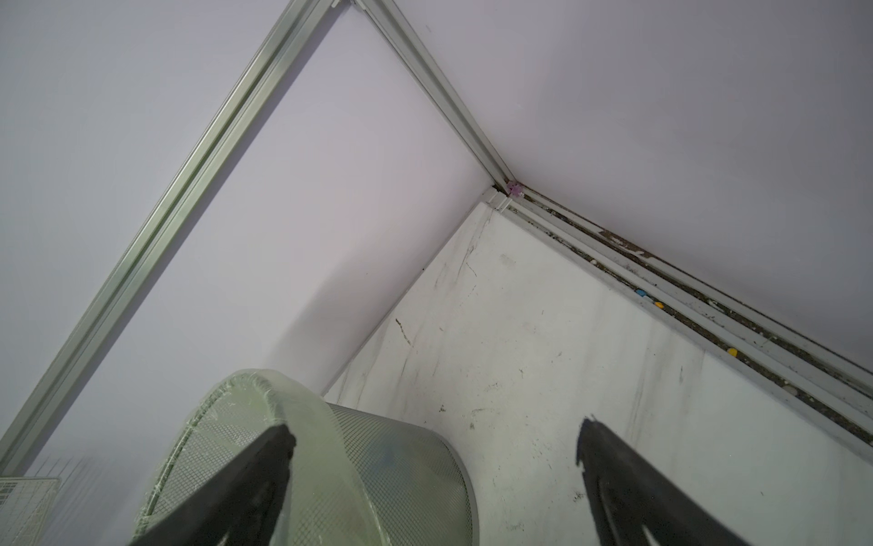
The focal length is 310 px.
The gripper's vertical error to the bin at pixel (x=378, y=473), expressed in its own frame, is 0.201 metres down.
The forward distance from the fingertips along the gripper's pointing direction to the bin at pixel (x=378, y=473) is 0.112 metres.
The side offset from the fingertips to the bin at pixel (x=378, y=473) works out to 0.051 metres to the left.
